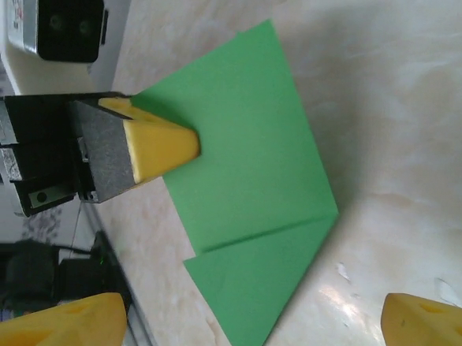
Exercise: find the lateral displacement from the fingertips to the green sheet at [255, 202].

Right 0.1 cm

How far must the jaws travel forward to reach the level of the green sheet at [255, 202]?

~8.2 cm

